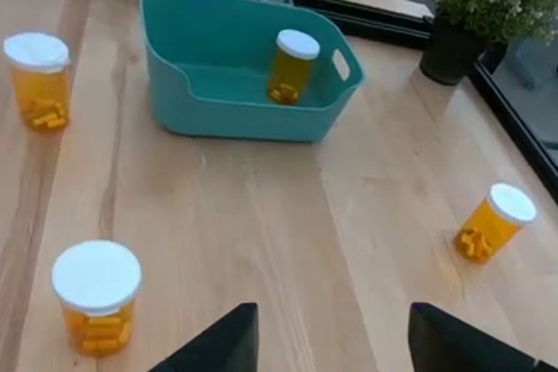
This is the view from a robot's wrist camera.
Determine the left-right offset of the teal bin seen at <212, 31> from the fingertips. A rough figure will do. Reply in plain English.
Should be 92 millimetres left.

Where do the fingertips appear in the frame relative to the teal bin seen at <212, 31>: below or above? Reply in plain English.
In the frame, the fingertips are below the teal bin seen at <212, 31>.

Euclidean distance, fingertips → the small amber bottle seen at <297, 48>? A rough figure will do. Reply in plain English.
403 millimetres away.

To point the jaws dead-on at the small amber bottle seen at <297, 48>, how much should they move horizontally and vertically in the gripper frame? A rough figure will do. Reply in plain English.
You'd move 4 millimetres left and 74 millimetres up.

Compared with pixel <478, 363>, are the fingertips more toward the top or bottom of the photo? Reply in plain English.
The fingertips are nearer the top of the photo than pixel <478, 363>.

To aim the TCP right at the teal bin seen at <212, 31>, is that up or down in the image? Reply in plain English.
Should be up.

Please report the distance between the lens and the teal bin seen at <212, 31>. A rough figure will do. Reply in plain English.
476 millimetres or so.

